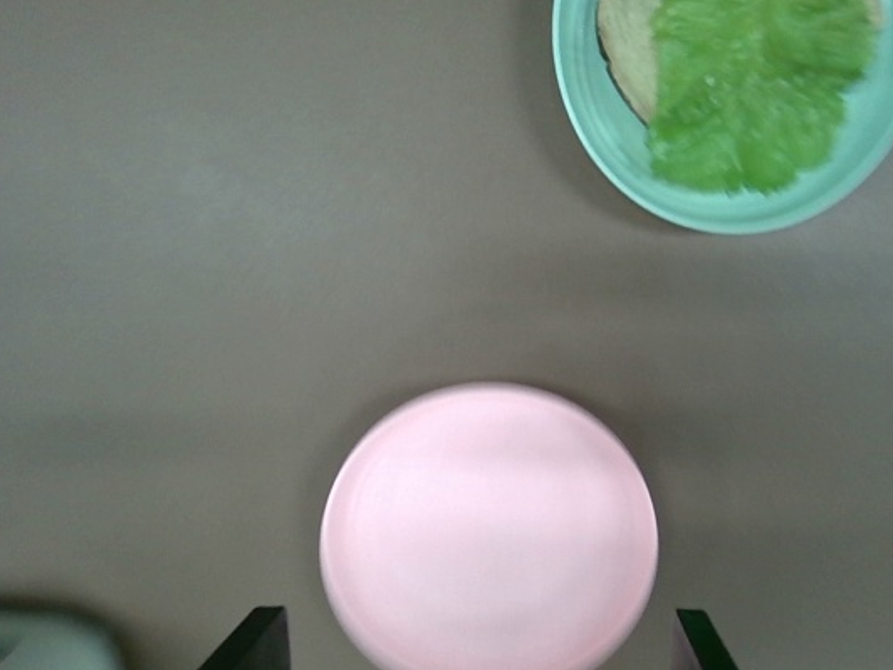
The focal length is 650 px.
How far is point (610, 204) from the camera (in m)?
0.369
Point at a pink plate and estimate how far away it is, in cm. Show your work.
Position in the image: (490, 528)
Edge pixels: (321, 544), (655, 544)
Span in the image = 655 - 321 = 334 px
Real span ≈ 20.3 cm
Depth = focal length · real span / span in the image = 650 · 20.3 / 334 = 39.5 cm
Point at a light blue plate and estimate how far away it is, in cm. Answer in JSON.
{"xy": [882, 101], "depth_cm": 35.2}
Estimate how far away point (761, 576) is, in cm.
43.4
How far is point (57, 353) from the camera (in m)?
0.365
